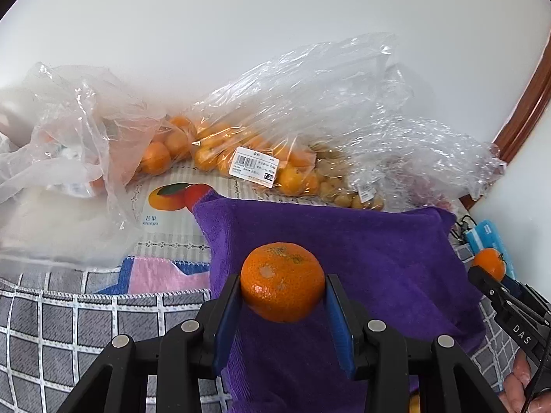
A person stands in front of the camera, facing it. Which of their hands, right or left, is nearer to the purple towel at (398, 264)?
Left.
In a per-half count of items, which half's total, left or right, does the purple towel at (398, 264) add to?
Right.
